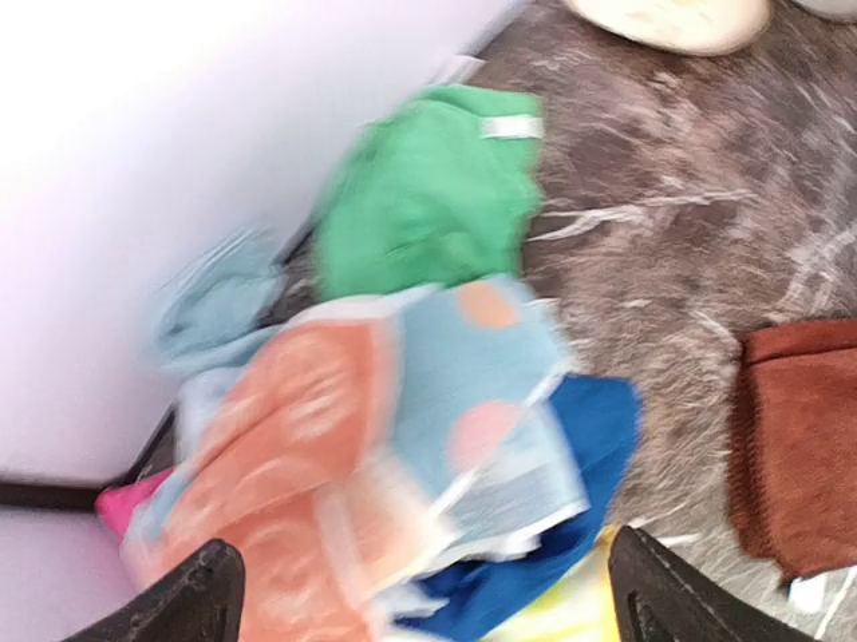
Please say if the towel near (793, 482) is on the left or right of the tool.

right

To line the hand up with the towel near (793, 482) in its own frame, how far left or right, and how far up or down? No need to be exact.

right 9 in, then down 3 in

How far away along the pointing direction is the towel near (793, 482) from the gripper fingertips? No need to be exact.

roughly 3 in

